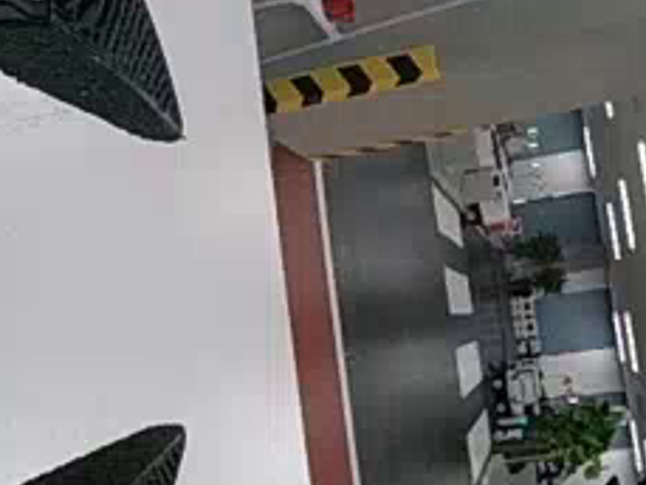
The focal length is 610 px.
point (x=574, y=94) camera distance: 252 cm
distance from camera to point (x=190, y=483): 45 cm
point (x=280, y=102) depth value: 242 cm
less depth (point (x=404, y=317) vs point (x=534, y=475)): point (x=404, y=317)
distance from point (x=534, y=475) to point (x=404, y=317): 486 cm
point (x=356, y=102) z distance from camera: 246 cm
